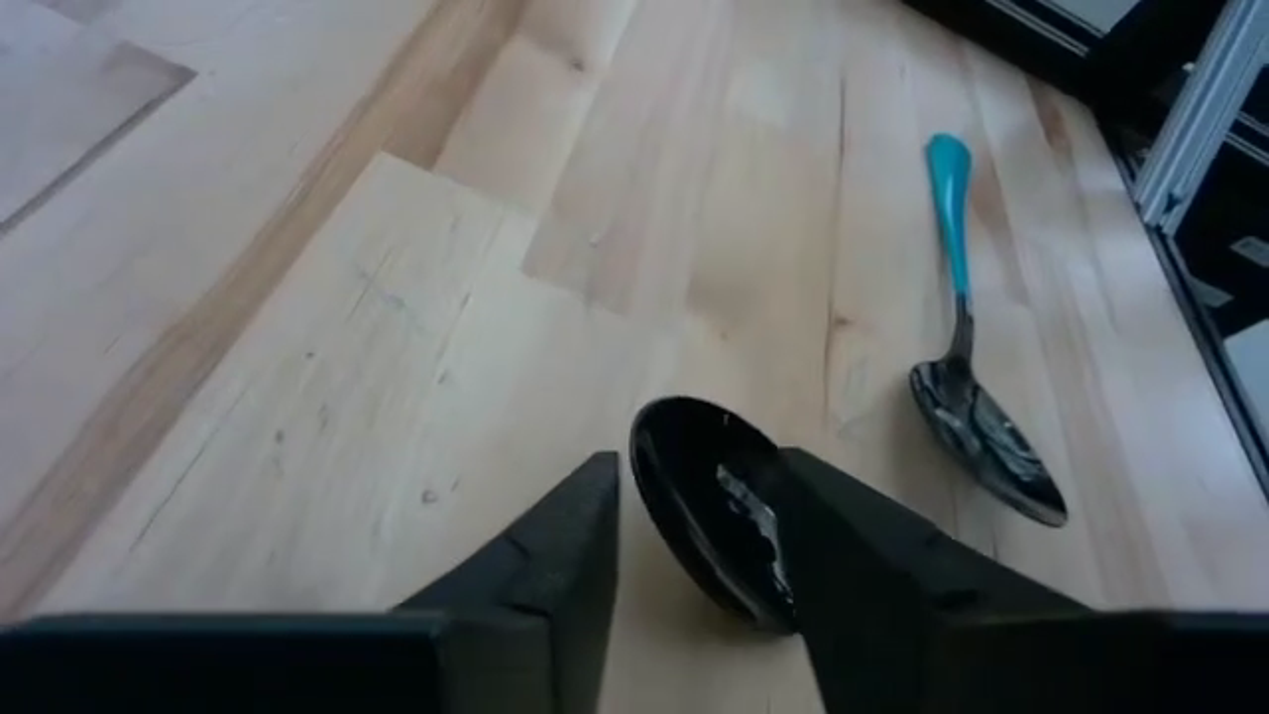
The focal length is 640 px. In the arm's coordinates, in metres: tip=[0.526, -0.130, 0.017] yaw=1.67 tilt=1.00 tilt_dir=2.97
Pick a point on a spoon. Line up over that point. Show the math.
Spoon: pixel (714, 514)
Spot straight below the gripper: (683, 489)
Error right in the image ≈ 0.008 m
Error up in the image ≈ -0.003 m
Image right, in the arm's axes = (cos(yaw), sin(yaw)) = (cos(1.67), sin(1.67)) = (-0.099, 0.995)
Image up, in the arm's axes = (-sin(yaw), cos(yaw)) = (-0.995, -0.099)
Move = error right × image right + error up × image up = 0.008 × (-0.099, 0.995) + (-0.003) × (-0.995, -0.099) = (0.002, 0.008) m
Target = tip + move = (0.526, -0.130) + (0.002, 0.008) = (0.528, -0.122) m
Distance to move = √(0.002² + 0.008²) = 0.008 m
Already lined up (within 0.02 m)? 0.008 < 0.02, so yes
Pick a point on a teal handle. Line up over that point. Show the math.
Teal handle: pixel (950, 199)
Spot straight below the gripper: (683, 489)
Error right in the image ≈ 0.132 m
Error up in the image ≈ 0.152 m
Image right, in the arm's axes = (cos(yaw), sin(yaw)) = (cos(1.67), sin(1.67)) = (-0.099, 0.995)
Image up, in the arm's axes = (-sin(yaw), cos(yaw)) = (-0.995, -0.099)
Move = error right × image right + error up × image up = 0.132 × (-0.099, 0.995) + 0.152 × (-0.995, -0.099) = (-0.164, 0.116) m
Target = tip + move = (0.526, -0.130) + (-0.164, 0.116) = (0.362, -0.014) m
Distance to move = √((-0.164)² + 0.116²) = 0.201 m
Already lined up (within 0.02 m)? 0.201 ≥ 0.02, so no
